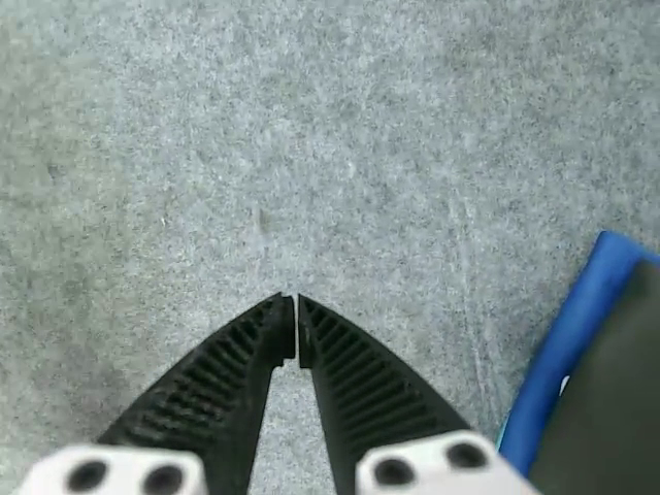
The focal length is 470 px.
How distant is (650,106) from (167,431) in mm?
243

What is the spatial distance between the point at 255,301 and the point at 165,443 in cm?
17.9

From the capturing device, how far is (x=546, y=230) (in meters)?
0.23

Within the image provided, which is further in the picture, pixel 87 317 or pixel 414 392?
pixel 87 317

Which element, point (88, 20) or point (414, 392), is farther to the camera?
point (88, 20)

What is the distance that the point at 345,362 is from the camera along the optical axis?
10.8 centimetres

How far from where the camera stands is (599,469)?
0.19 meters

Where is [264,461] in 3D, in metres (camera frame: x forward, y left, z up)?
(0.278, 0.035, -0.131)

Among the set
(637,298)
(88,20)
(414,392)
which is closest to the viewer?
(414,392)

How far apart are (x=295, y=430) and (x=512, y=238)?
0.528 ft

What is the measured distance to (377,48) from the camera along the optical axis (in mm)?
226

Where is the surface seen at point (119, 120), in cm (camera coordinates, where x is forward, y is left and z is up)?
(24.9, 10.8, 6.4)

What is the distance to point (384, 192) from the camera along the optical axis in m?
0.24

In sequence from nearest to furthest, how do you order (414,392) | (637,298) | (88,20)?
1. (414,392)
2. (637,298)
3. (88,20)

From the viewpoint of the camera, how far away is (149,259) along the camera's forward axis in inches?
10.32

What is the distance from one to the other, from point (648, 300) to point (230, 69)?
0.22 m

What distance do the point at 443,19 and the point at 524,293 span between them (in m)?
0.14

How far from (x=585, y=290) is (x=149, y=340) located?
0.23 meters

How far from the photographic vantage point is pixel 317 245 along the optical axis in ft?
0.82

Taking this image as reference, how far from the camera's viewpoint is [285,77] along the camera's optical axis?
0.23m

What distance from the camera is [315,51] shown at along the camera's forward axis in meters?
0.23

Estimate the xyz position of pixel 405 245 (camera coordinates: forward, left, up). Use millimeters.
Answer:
(243, -43, -3)
